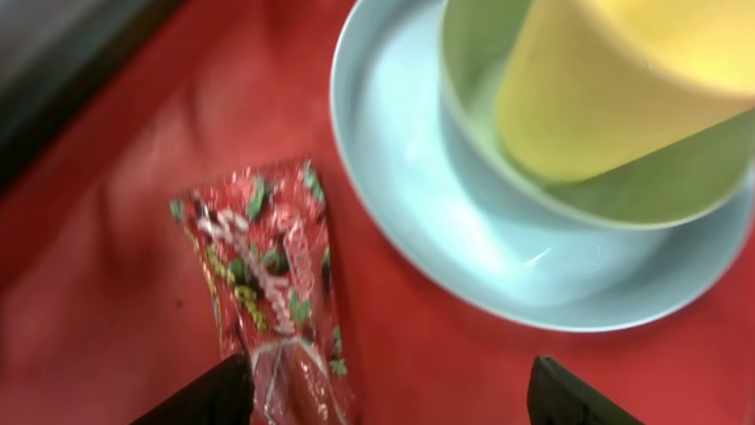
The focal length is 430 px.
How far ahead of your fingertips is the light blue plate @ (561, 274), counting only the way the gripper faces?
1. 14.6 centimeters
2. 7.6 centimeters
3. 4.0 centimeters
2. 7.6 centimeters
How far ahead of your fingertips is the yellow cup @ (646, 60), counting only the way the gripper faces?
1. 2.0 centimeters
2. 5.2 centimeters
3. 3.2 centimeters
3. 3.2 centimeters
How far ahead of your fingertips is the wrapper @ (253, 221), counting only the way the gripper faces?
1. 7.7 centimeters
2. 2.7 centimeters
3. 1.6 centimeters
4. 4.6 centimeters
1. 7.7 centimeters
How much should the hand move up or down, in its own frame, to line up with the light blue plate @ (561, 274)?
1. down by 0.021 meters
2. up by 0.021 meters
1. down by 0.021 meters
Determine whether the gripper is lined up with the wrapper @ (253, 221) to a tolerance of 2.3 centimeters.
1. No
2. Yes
1. No
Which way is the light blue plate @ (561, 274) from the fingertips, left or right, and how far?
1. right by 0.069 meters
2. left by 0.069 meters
1. right by 0.069 meters
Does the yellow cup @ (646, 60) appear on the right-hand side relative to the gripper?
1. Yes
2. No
1. Yes
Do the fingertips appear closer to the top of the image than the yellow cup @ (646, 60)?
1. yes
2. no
2. no
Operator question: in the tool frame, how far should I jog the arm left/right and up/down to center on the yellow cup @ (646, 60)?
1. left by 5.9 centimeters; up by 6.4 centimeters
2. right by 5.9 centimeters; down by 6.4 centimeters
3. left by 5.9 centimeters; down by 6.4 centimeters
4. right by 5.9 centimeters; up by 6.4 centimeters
4. right by 5.9 centimeters; up by 6.4 centimeters
